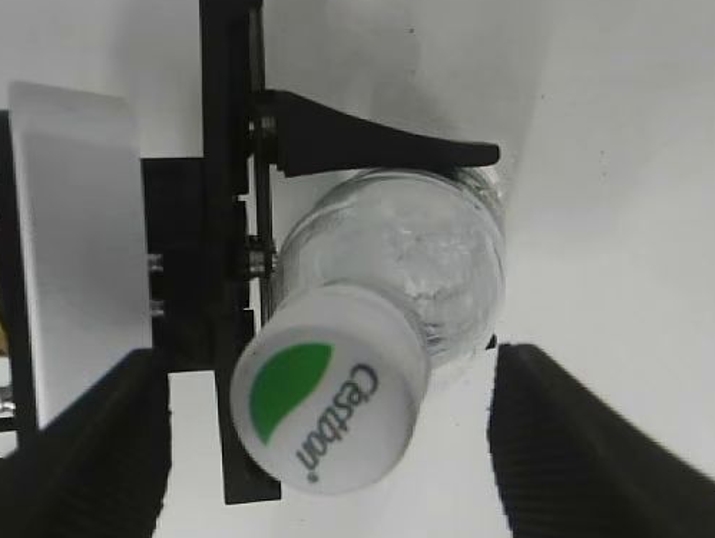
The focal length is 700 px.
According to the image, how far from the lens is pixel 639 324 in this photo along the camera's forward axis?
0.988ft

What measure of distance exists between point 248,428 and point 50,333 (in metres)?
0.043

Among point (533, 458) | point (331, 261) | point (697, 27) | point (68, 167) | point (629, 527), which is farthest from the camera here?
point (697, 27)

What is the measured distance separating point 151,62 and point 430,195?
174 millimetres

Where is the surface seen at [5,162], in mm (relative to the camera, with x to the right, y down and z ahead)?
(-64, -19, 127)

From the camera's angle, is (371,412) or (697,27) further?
(697,27)

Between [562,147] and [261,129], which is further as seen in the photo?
[562,147]

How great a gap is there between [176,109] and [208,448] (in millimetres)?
168

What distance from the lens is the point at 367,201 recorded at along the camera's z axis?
19.0 cm

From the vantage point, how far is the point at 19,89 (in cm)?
12.7

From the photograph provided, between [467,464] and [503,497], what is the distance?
0.221 m

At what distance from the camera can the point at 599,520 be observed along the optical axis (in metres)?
0.080

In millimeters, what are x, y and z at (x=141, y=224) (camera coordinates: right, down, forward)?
(-43, -9, 138)

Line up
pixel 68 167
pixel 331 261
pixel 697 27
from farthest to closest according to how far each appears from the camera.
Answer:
pixel 697 27 > pixel 331 261 > pixel 68 167

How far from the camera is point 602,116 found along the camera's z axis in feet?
0.950

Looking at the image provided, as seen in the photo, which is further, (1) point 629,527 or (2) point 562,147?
(2) point 562,147

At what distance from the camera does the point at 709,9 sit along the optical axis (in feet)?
0.900

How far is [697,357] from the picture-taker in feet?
0.978

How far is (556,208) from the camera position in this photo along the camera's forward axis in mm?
300

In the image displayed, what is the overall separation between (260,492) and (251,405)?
124 mm

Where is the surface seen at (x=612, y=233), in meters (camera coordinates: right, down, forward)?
(0.106, -0.015, 0.297)

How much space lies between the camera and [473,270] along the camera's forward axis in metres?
0.195

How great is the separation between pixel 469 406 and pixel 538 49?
0.158 m
